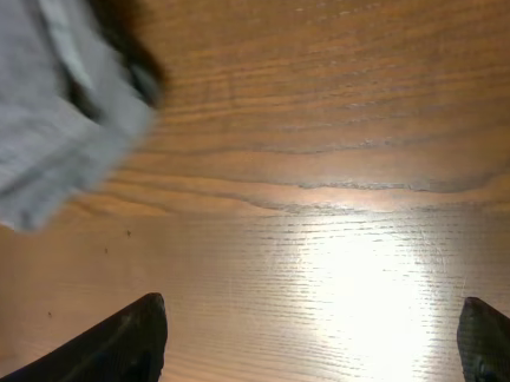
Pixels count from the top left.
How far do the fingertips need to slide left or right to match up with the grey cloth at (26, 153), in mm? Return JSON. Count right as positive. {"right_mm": -273}
